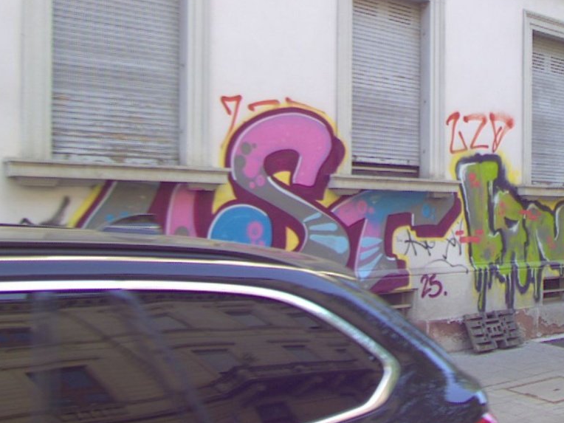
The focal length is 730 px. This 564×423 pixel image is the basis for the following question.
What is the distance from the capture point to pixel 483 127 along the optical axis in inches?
314

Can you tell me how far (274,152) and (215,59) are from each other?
92 centimetres

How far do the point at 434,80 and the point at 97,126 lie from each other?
354 centimetres

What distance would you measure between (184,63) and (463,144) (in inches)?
129

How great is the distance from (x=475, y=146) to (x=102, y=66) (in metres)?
4.10

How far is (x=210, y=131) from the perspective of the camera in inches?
242

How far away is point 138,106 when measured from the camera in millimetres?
5971

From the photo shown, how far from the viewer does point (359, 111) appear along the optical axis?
283 inches

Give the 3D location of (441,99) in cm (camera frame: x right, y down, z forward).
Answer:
(169, -114, 758)

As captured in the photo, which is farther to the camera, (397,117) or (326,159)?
(397,117)

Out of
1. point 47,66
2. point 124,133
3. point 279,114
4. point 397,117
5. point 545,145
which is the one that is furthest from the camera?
point 545,145

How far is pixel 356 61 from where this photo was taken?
7189 mm

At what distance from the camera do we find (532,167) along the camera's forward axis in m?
8.69

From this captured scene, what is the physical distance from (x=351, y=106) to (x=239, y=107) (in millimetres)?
1327

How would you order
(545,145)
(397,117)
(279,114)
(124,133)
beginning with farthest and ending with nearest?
(545,145) → (397,117) → (279,114) → (124,133)

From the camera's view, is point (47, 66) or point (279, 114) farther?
point (279, 114)

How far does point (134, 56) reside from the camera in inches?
234

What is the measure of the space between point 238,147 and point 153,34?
110cm

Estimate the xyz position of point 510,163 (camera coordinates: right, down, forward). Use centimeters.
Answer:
(265, -54, 825)

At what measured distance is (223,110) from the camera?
622 centimetres

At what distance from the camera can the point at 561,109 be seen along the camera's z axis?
9.03 meters

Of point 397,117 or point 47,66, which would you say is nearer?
point 47,66

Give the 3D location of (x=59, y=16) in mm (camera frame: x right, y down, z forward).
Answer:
(-1617, -1379, 5629)
